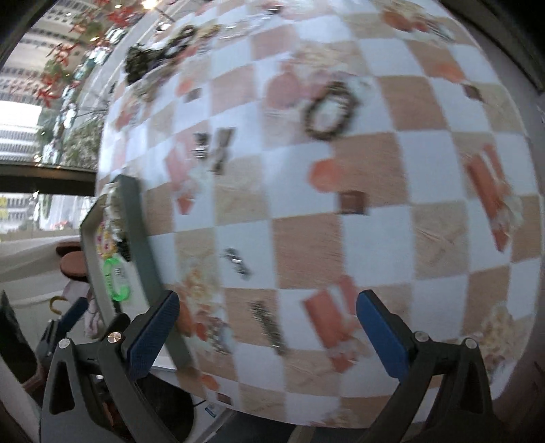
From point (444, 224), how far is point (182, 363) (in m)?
0.340

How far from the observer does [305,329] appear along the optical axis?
0.607 feet

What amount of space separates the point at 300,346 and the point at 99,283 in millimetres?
404

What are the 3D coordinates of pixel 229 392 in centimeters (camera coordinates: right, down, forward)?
(-5.2, 22.2, 22.5)

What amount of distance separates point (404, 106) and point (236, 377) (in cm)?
35.7

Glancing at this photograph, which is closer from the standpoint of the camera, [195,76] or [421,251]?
[421,251]

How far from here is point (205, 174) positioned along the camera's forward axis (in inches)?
8.80

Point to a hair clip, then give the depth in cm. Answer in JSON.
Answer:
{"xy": [268, 327], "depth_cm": 19.9}

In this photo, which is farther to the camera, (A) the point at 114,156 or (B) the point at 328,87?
(A) the point at 114,156

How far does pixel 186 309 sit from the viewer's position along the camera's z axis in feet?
0.798

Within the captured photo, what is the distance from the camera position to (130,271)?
0.925ft

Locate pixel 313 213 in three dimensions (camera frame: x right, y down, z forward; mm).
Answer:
(40, -17, 180)

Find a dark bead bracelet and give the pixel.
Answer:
(328, 111)

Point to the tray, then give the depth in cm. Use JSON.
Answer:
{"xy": [136, 224], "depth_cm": 25.2}

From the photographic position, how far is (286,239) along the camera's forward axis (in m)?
0.190

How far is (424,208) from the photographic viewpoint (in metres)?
0.141

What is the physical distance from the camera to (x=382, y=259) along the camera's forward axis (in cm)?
15.8

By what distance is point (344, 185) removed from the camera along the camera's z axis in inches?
6.63

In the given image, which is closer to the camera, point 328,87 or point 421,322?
point 421,322

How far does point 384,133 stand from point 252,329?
0.766 feet
